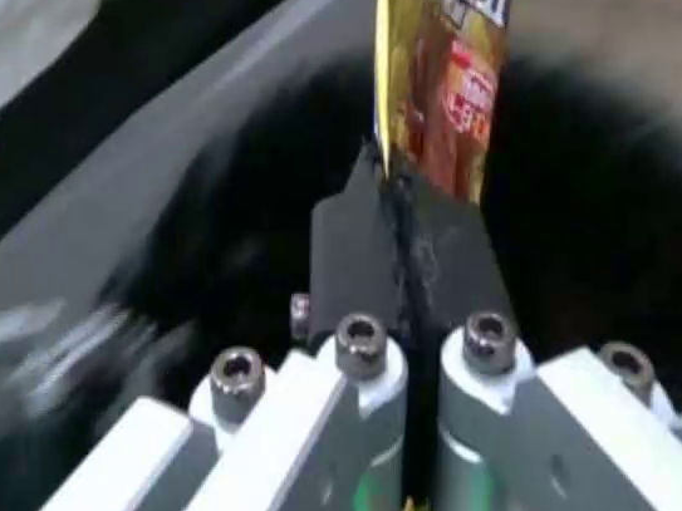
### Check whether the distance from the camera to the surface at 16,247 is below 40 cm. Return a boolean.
False

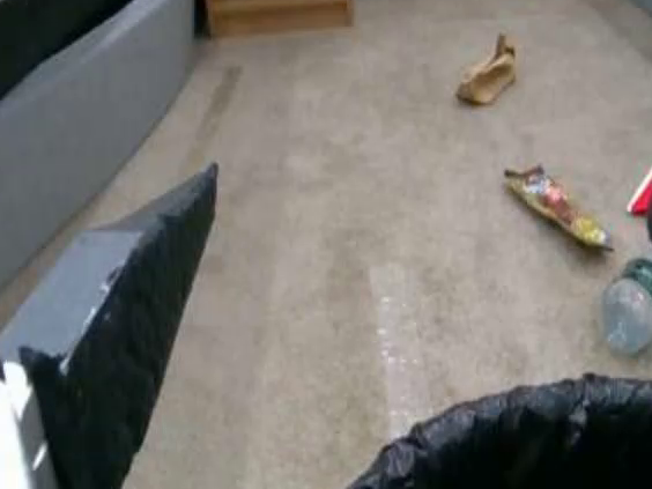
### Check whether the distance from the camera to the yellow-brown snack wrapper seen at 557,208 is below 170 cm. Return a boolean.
True

